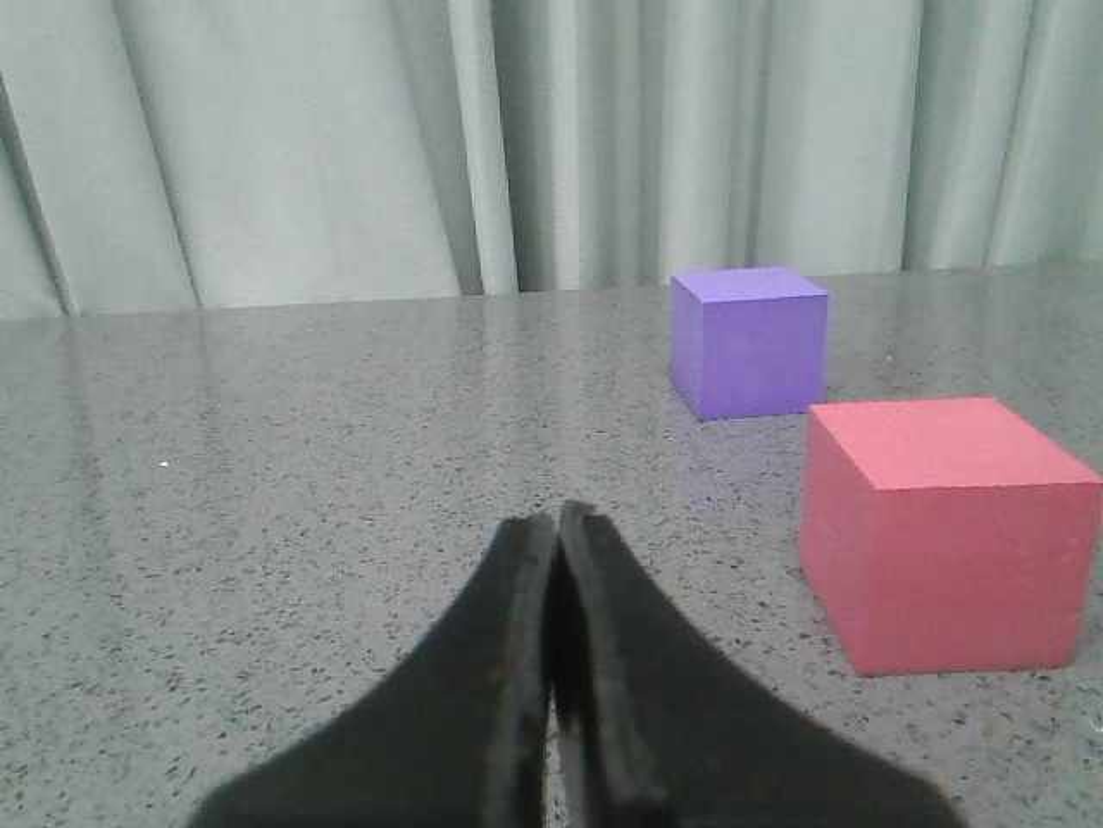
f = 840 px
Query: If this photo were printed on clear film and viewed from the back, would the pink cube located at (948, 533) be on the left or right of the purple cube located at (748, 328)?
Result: left
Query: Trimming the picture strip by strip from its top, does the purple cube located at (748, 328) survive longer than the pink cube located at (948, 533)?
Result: no
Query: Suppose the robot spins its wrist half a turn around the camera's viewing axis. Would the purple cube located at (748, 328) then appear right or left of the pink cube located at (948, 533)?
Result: right
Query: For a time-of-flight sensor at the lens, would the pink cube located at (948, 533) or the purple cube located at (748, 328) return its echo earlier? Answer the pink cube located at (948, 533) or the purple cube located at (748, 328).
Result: the pink cube
